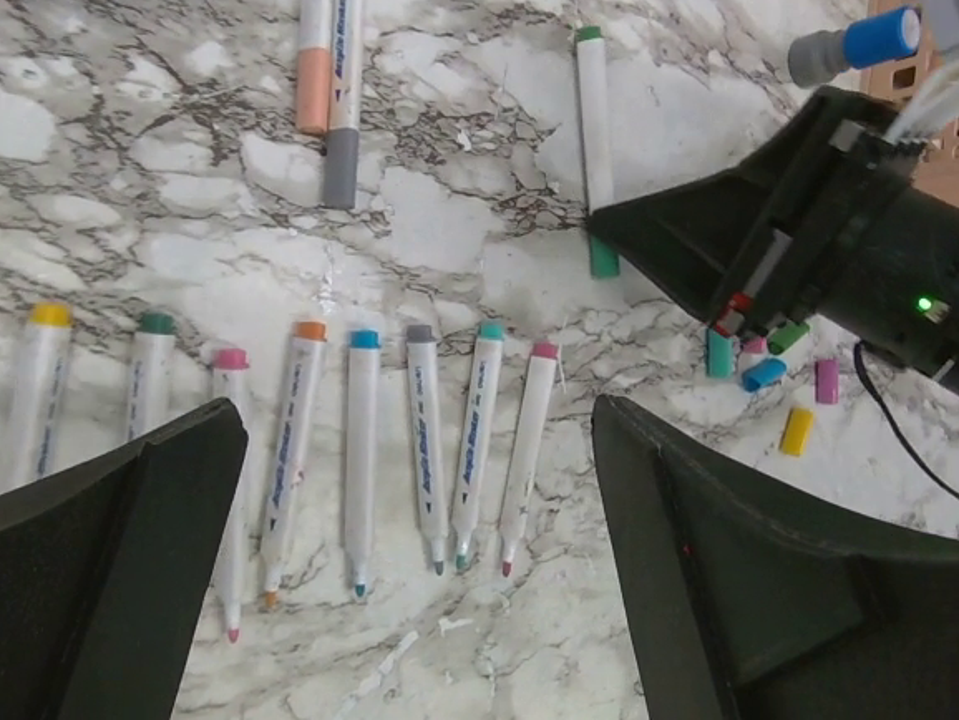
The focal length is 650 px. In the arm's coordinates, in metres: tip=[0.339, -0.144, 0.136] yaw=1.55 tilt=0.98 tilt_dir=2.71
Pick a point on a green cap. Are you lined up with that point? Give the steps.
Green cap: pixel (155, 322)
Going straight down, the gripper lands at: (267, 375)
Offset right in the image ≈ -0.042 m
Offset up in the image ≈ 0.021 m
Image right, in the arm's axes = (cos(yaw), sin(yaw)) = (cos(1.55), sin(1.55)) = (0.021, 1.000)
Image up, in the arm's axes = (-sin(yaw), cos(yaw)) = (-1.000, 0.021)
Move = offset right · image right + offset up · image up = -0.042 · (0.021, 1.000) + 0.021 · (-1.000, 0.021) = (-0.022, -0.042) m
Target = tip + move = (0.339, -0.144) + (-0.022, -0.042) = (0.317, -0.186) m
Length of the move = √((-0.022)² + (-0.042)²) = 0.047 m
Lined up (within 0.02 m)? 0.047 ≥ 0.02, so no
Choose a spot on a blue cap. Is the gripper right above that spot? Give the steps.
Blue cap: pixel (362, 339)
Going straight down, the gripper lands at: (267, 375)
Offset right in the image ≈ 0.037 m
Offset up in the image ≈ 0.014 m
Image right, in the arm's axes = (cos(yaw), sin(yaw)) = (cos(1.55), sin(1.55)) = (0.021, 1.000)
Image up, in the arm's axes = (-sin(yaw), cos(yaw)) = (-1.000, 0.021)
Move = offset right · image right + offset up · image up = 0.037 · (0.021, 1.000) + 0.014 · (-1.000, 0.021) = (-0.013, 0.037) m
Target = tip + move = (0.339, -0.144) + (-0.013, 0.037) = (0.326, -0.107) m
Length of the move = √((-0.013)² + 0.037²) = 0.039 m
Lined up (within 0.02 m)? 0.039 ≥ 0.02, so no
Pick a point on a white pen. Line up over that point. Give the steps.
White pen: pixel (546, 354)
Going straight down, the gripper lands at: (267, 375)
Offset right in the image ≈ 0.131 m
Offset up in the image ≈ 0.005 m
Image right, in the arm's axes = (cos(yaw), sin(yaw)) = (cos(1.55), sin(1.55)) = (0.021, 1.000)
Image up, in the arm's axes = (-sin(yaw), cos(yaw)) = (-1.000, 0.021)
Move = offset right · image right + offset up · image up = 0.131 · (0.021, 1.000) + 0.005 · (-1.000, 0.021) = (-0.002, 0.131) m
Target = tip + move = (0.339, -0.144) + (-0.002, 0.131) = (0.337, -0.013) m
Length of the move = √((-0.002)² + 0.131²) = 0.131 m
Lined up before moving (within 0.02 m)? 0.131 ≥ 0.02, so no
